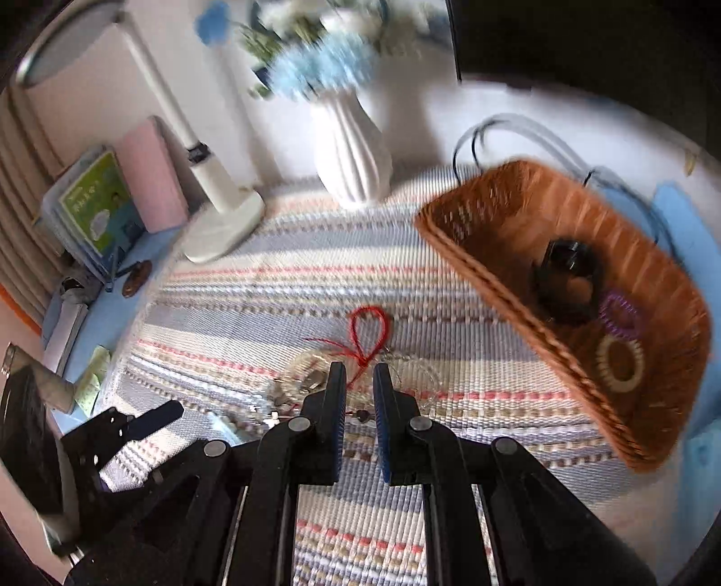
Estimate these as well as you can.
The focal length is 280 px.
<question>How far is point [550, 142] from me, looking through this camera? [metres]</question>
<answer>0.288</answer>
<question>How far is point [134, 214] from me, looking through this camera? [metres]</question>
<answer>0.526</answer>
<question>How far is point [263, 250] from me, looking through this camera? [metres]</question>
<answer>0.355</answer>
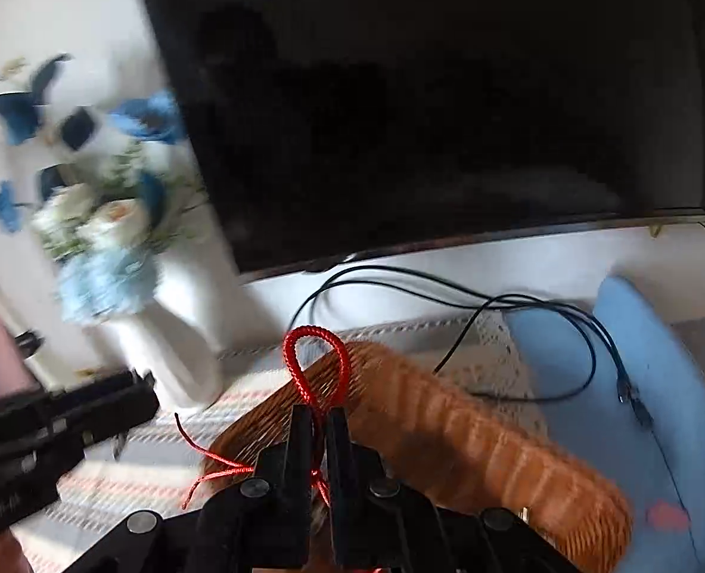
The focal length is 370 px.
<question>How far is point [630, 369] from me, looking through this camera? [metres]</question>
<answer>0.297</answer>
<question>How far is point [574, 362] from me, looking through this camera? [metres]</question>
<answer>0.342</answer>
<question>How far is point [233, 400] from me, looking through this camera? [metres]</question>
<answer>0.390</answer>
